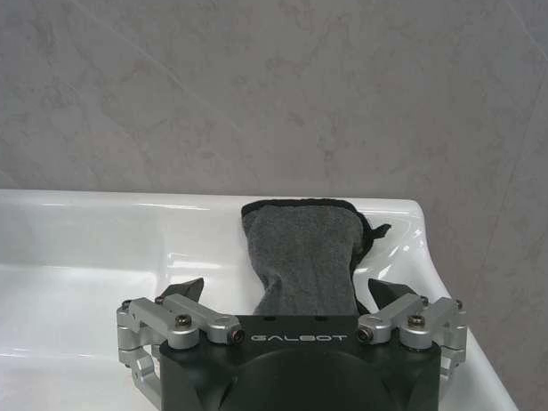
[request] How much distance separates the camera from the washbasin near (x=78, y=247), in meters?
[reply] Approx. 0.314 meters.
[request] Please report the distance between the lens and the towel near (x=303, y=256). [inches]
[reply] Approx. 9.3 inches.
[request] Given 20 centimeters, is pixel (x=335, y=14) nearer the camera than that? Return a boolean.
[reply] False
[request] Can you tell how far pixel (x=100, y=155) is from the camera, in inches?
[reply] Approx. 11.9 inches.
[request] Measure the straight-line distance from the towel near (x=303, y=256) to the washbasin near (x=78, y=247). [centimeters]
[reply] Approx. 21.3 centimeters.
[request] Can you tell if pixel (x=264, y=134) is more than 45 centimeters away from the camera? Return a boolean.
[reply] False
